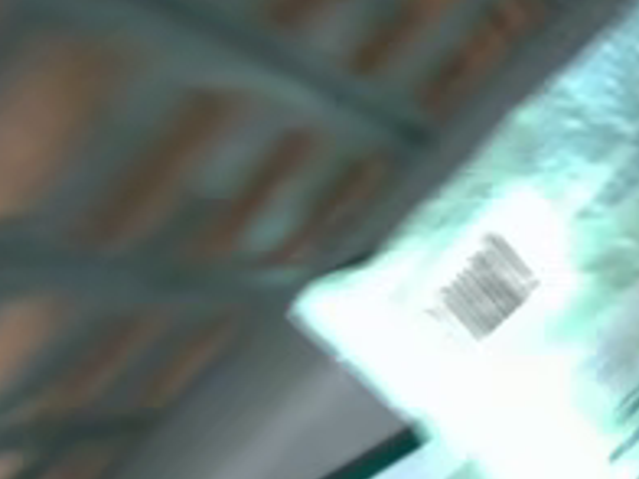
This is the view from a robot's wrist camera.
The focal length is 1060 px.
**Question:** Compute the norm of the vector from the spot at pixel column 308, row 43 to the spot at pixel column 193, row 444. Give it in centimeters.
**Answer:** approximately 9.4 centimeters

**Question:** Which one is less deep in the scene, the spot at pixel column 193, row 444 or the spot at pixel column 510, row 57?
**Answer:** the spot at pixel column 510, row 57

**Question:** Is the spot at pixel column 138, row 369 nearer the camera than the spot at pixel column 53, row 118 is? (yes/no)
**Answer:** no

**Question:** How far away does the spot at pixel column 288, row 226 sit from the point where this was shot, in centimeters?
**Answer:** approximately 16.8 centimeters

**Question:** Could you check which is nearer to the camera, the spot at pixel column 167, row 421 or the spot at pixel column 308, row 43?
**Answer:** the spot at pixel column 308, row 43

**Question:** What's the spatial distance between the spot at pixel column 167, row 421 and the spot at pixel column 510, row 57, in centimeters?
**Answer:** approximately 8.9 centimeters

